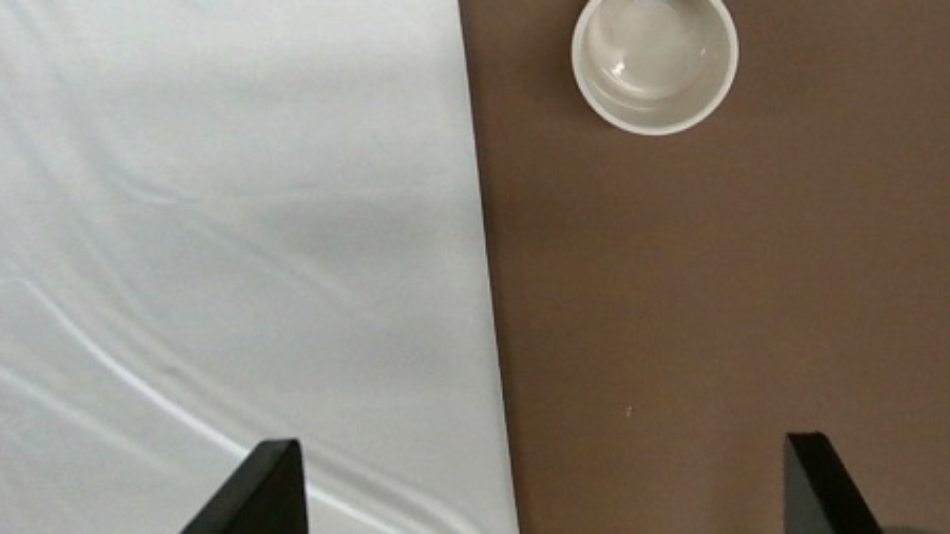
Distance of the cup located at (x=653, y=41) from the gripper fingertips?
0.406 meters
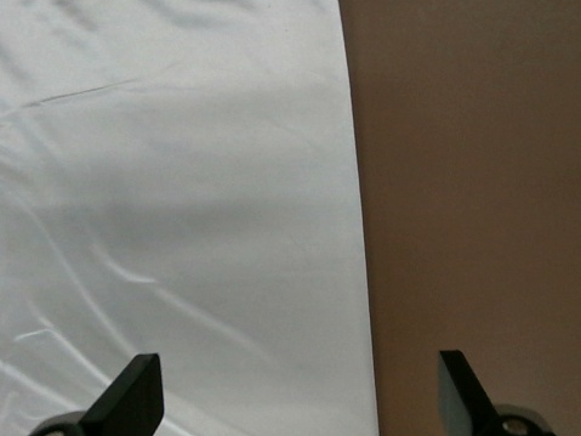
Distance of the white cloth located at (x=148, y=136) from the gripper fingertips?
0.340 meters
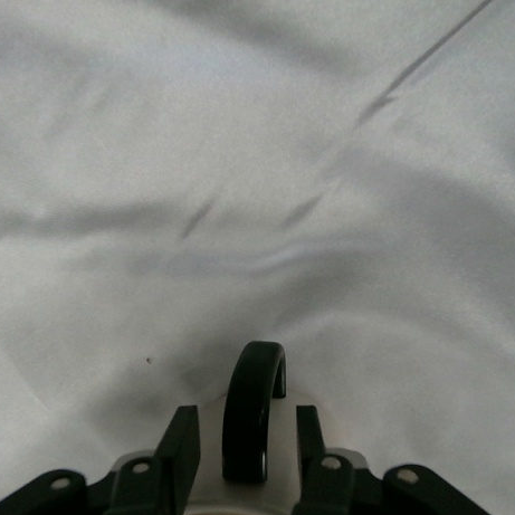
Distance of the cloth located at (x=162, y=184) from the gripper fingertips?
0.115 meters
